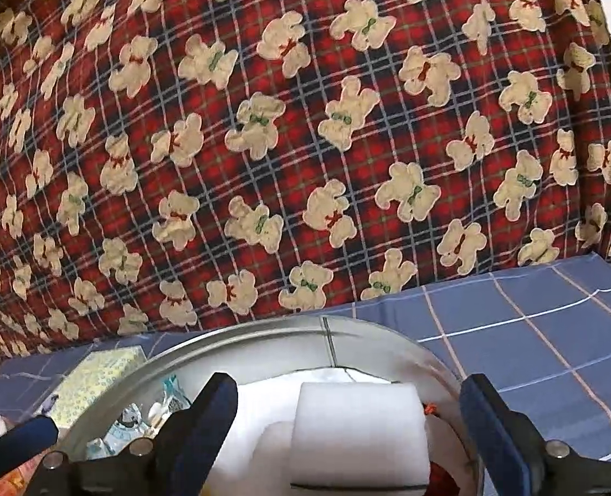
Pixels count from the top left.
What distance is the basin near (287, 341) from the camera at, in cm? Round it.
28

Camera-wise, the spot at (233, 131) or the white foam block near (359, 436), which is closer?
white foam block near (359, 436)

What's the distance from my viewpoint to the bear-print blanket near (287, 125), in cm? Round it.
37

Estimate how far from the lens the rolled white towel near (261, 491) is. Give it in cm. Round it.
12

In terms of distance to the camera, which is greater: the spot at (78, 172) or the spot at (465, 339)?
spot at (78, 172)

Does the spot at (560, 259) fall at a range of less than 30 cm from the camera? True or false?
false

